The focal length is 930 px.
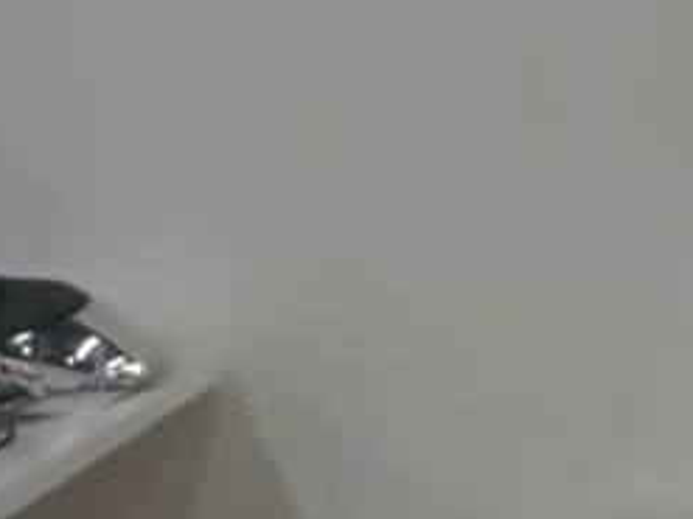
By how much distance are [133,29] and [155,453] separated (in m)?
0.340

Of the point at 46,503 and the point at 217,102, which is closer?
the point at 217,102

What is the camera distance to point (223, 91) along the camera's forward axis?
751 mm

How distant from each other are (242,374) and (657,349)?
33.5 cm

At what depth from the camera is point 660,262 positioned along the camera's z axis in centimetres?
67.4

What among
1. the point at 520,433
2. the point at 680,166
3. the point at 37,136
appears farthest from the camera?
the point at 37,136

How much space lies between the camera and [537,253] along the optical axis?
0.699 meters

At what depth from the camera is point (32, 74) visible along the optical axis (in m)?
0.792

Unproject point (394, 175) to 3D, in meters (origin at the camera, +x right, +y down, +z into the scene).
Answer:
(0.039, -0.064, 0.722)

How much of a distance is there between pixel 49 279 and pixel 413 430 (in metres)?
0.320

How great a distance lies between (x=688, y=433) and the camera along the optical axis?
68.3 centimetres

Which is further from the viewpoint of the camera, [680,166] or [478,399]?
[478,399]

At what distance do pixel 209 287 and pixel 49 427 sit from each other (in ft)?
0.574

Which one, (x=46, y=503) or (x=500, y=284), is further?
(x=46, y=503)

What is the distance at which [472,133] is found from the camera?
701 mm

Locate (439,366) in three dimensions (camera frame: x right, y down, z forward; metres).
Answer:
(0.075, 0.085, 0.731)

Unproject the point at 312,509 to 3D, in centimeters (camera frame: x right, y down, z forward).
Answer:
(-2.6, 20.8, 77.7)

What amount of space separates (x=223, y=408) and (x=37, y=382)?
141 millimetres

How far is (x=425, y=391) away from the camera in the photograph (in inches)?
29.01

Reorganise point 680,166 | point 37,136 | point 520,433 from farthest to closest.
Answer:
1. point 37,136
2. point 520,433
3. point 680,166

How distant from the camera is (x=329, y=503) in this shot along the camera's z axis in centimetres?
77.2

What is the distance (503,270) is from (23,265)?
393 millimetres

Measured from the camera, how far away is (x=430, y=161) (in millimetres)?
713
